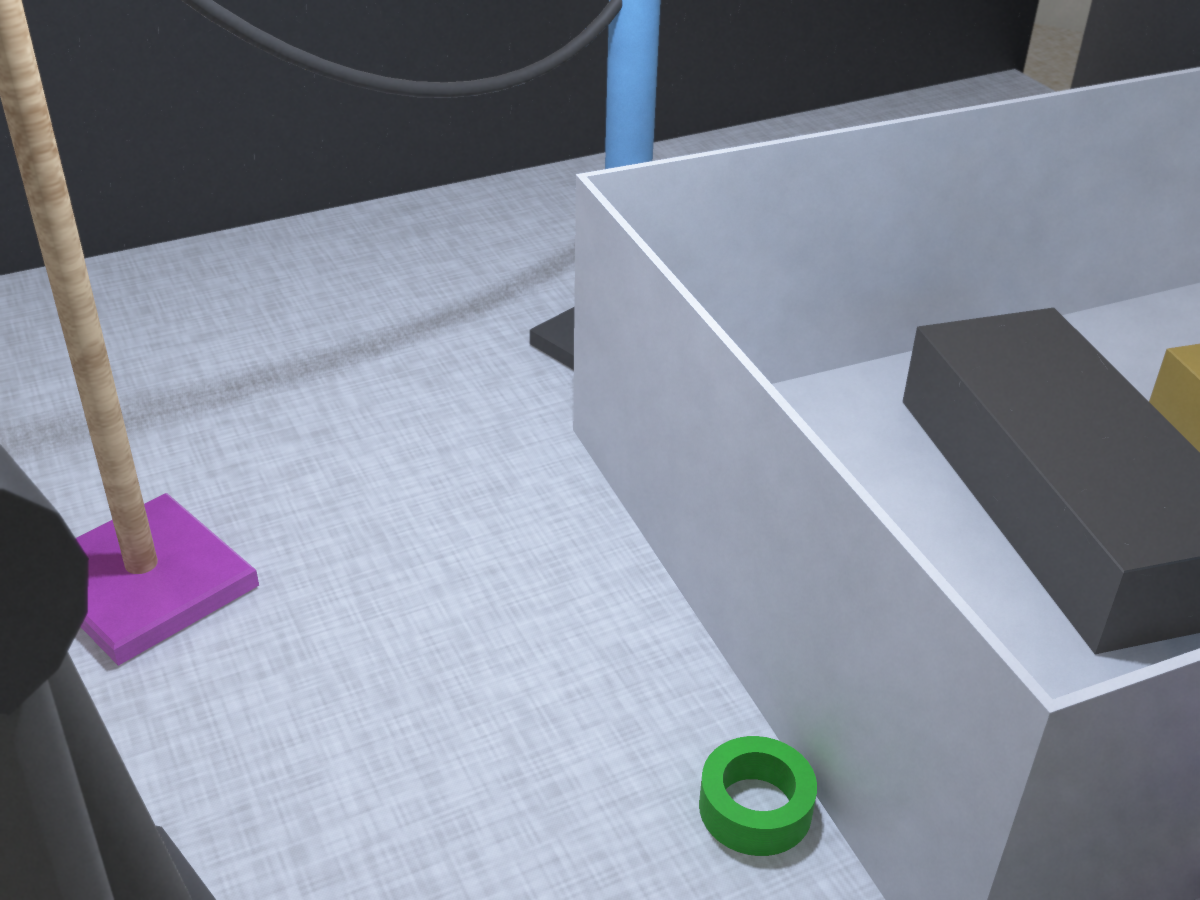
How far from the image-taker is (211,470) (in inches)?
30.93

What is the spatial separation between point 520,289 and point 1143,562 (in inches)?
18.38

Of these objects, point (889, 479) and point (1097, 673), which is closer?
point (1097, 673)

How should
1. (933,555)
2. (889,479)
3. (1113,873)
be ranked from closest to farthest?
(1113,873)
(933,555)
(889,479)

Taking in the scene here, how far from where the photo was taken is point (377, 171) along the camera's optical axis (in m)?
1.039

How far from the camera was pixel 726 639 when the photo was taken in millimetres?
669

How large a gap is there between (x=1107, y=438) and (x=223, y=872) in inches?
19.44

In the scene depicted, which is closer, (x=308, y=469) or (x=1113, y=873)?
(x=1113, y=873)

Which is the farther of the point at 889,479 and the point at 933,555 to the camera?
the point at 889,479

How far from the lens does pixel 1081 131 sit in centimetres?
83.9

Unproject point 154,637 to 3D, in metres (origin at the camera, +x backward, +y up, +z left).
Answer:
(-0.671, -0.093, 0.220)

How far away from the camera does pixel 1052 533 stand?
0.701 m

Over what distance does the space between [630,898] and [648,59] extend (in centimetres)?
46.9

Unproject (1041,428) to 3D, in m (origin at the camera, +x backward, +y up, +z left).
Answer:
(-0.733, 0.012, -0.239)

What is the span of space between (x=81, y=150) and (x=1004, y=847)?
755mm

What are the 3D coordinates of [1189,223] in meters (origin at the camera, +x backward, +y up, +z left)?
(-0.930, 0.155, -0.404)

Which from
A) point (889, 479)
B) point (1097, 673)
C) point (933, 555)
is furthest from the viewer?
point (889, 479)

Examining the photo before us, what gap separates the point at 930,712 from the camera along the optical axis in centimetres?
50.0

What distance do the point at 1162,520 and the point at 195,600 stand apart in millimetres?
485

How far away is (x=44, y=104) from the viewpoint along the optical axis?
0.546m

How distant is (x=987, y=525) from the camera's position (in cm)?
75.7

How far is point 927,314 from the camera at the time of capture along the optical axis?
880mm

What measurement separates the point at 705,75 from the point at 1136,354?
43.1 cm
